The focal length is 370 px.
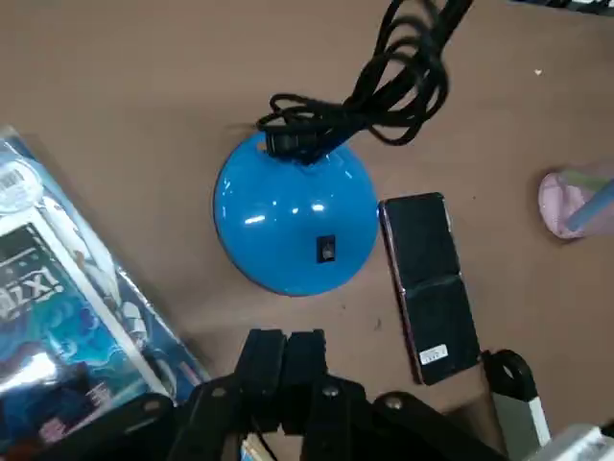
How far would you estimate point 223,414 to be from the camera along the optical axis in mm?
87

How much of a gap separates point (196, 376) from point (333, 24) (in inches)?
12.80

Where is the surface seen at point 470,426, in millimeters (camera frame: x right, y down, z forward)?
(151, 182, 347)

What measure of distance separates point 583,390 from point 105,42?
57.3cm

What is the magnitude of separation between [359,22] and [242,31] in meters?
0.123

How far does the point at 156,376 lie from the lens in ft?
0.783

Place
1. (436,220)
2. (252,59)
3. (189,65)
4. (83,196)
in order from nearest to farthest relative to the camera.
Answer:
(83,196)
(189,65)
(252,59)
(436,220)

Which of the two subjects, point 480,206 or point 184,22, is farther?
point 480,206

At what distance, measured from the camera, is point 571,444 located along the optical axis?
236 mm

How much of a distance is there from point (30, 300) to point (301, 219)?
0.186 metres

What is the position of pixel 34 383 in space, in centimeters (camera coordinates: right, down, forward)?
(-15.4, 8.3, 20.6)

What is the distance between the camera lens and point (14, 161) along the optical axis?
223mm

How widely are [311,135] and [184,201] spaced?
106 mm

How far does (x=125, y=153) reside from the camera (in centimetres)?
25.8

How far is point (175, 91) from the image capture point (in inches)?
10.96

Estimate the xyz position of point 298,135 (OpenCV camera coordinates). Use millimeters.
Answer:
(-7, -64, 240)

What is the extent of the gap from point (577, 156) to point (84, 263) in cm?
55.4

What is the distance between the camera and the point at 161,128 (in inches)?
10.66

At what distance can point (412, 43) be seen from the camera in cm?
14.9

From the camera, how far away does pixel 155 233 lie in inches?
10.21

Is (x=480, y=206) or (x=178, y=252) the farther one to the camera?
(x=480, y=206)

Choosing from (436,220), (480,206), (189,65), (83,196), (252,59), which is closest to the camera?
(83,196)

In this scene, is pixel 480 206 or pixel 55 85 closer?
pixel 55 85
